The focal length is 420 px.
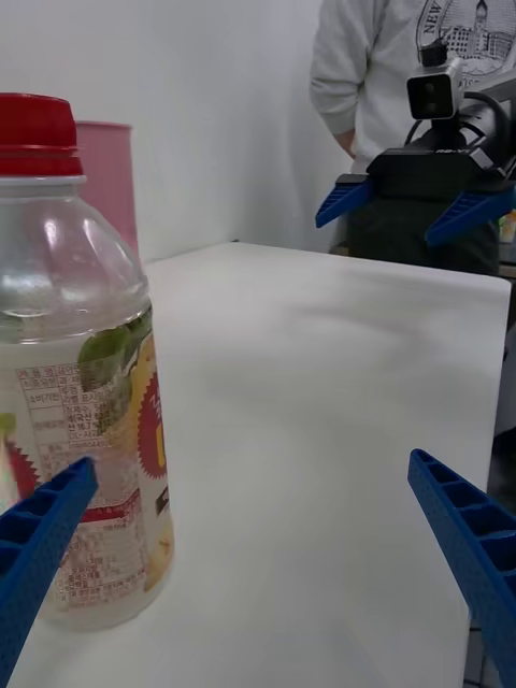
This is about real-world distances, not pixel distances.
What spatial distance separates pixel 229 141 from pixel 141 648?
949 mm

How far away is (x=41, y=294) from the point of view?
0.130 metres

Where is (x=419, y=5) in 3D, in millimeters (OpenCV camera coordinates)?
(327, -681, 838)

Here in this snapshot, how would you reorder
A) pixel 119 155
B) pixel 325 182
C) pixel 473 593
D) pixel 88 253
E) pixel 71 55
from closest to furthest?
pixel 473 593
pixel 88 253
pixel 119 155
pixel 71 55
pixel 325 182

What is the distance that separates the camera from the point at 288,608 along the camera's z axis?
195 millimetres

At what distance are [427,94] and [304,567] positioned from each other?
40.9 cm

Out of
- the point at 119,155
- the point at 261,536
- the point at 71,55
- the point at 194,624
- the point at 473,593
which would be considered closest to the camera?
the point at 473,593

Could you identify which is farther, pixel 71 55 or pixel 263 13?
pixel 263 13

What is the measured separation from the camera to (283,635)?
7.25 inches

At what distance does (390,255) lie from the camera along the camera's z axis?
3.153 ft

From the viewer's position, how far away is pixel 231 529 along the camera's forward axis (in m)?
0.239

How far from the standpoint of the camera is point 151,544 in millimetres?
191

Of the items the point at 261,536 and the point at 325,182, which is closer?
the point at 261,536

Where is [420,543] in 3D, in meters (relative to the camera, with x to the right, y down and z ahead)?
(0.091, 0.108, 0.231)

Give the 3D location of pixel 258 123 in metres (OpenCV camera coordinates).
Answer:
(0.006, -0.534, 1.002)

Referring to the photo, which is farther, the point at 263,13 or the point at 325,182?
the point at 325,182

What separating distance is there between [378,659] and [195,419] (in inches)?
8.11

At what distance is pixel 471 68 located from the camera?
0.858 meters

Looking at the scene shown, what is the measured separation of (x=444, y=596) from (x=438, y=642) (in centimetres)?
2.4

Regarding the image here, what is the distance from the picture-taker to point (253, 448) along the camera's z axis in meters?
0.307

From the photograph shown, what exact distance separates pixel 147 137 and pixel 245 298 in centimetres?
36.6

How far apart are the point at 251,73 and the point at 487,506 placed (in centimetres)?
104.8

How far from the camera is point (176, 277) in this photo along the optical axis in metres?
0.713
